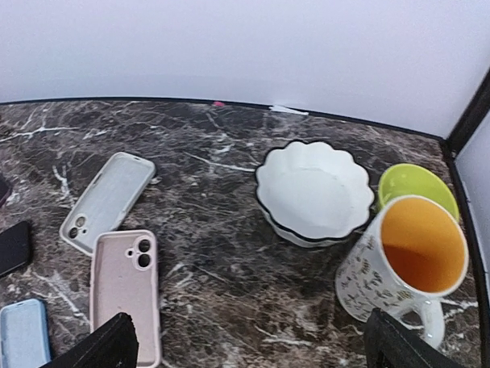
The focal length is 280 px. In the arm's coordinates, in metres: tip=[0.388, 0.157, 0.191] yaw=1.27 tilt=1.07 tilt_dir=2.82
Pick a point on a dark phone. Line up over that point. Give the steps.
Dark phone: pixel (14, 239)
Where the gripper would land: (245, 352)
Offset right in the picture ~ -0.327 m
Offset up in the picture ~ 0.101 m
Picture right, in the arm's axes = (cos(yaw), sin(yaw)) = (cos(1.27), sin(1.27)) = (0.296, 0.955)
Picture up, in the arm's axes = (-sin(yaw), cos(yaw)) = (-0.955, 0.296)
Move = offset right * picture right + offset up * picture up = -0.327 * (0.296, 0.955) + 0.101 * (-0.955, 0.296) = (-0.193, -0.282) m
Target = tip + move = (0.388, 0.157) + (-0.193, -0.282) = (0.195, -0.125) m
Length of the move = sqrt((-0.193)**2 + (-0.282)**2) = 0.342 m
Lined up before the move (within 0.02 m)? 0.342 >= 0.02, so no
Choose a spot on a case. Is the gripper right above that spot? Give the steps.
Case: pixel (102, 207)
Where the gripper would land: (245, 352)
Offset right in the picture ~ -0.189 m
Offset up in the picture ~ 0.162 m
Picture right, in the arm's axes = (cos(yaw), sin(yaw)) = (cos(1.27), sin(1.27)) = (0.296, 0.955)
Picture up, in the arm's axes = (-sin(yaw), cos(yaw)) = (-0.955, 0.296)
Move = offset right * picture right + offset up * picture up = -0.189 * (0.296, 0.955) + 0.162 * (-0.955, 0.296) = (-0.211, -0.133) m
Target = tip + move = (0.388, 0.157) + (-0.211, -0.133) = (0.177, 0.024) m
Length of the move = sqrt((-0.211)**2 + (-0.133)**2) = 0.249 m
Lined up (within 0.02 m)? 0.249 >= 0.02, so no
